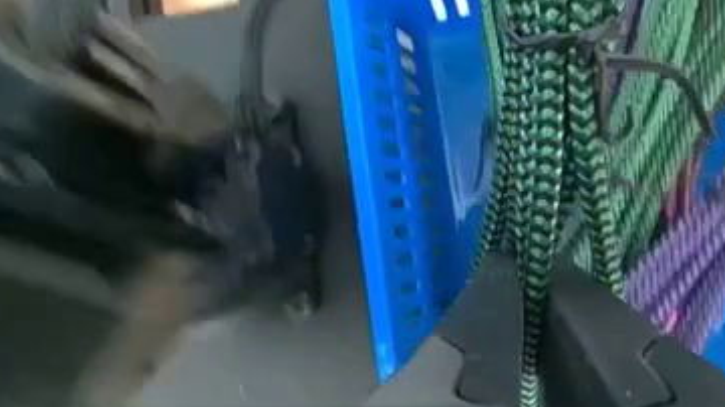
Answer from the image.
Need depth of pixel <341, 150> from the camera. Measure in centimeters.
20.7
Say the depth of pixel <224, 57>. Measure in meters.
0.216
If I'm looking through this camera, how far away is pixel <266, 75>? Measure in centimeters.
21.1
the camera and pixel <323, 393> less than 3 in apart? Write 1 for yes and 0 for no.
0
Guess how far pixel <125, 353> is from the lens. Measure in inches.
3.3
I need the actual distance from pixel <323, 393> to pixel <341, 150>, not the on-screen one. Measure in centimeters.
7.7
